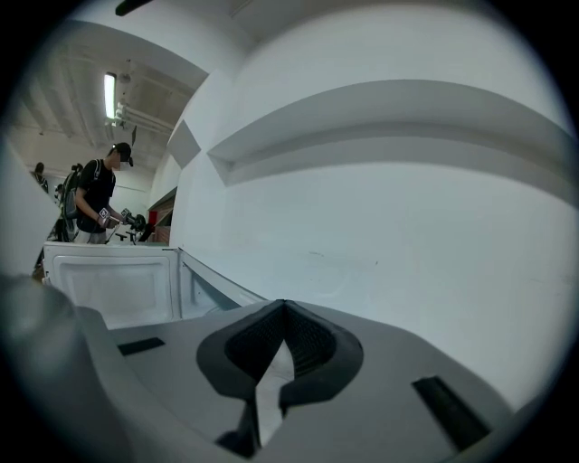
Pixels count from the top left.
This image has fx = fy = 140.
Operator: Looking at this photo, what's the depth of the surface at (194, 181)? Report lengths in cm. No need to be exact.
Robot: 59 cm
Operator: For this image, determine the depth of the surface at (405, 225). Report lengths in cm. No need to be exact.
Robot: 29 cm
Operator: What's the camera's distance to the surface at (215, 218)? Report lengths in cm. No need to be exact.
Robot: 71 cm
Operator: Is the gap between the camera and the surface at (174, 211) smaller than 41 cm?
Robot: No
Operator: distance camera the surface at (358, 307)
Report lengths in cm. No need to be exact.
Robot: 33 cm
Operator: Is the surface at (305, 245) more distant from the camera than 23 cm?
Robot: Yes
